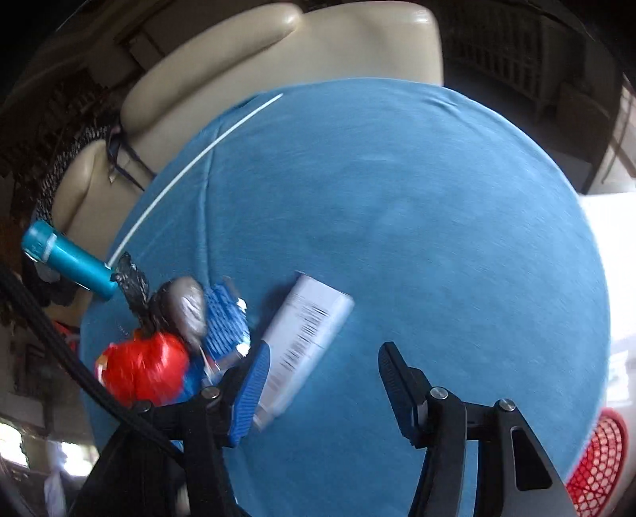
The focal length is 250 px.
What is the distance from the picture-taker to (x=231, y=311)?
0.551ft

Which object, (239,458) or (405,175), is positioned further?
(405,175)

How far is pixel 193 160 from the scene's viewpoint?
1.188 feet

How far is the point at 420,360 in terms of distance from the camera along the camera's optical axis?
124 millimetres

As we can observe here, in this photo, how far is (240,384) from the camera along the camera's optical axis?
0.084 m

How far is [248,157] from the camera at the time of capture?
283 millimetres

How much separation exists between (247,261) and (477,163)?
0.221m

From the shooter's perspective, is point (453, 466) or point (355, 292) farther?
point (355, 292)

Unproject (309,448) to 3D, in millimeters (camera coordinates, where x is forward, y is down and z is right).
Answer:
(122, 102, -8)

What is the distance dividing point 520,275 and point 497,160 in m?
0.115

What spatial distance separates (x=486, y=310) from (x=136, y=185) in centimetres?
90.4

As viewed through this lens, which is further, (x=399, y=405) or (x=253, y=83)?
(x=253, y=83)

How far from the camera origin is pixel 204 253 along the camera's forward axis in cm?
22.6

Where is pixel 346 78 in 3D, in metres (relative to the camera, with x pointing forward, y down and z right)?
(0.323, -0.357, 0.043)

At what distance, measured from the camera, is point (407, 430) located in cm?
6.7

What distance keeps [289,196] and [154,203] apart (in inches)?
12.19

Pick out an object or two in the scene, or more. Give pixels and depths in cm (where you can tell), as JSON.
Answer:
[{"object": "black bag", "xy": [135, 286], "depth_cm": 14.7}, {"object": "grey wad", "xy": [187, 306]}, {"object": "red bag", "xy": [143, 366]}, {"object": "white barcode box", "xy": [306, 338], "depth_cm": 15.0}]

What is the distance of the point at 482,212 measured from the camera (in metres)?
0.146
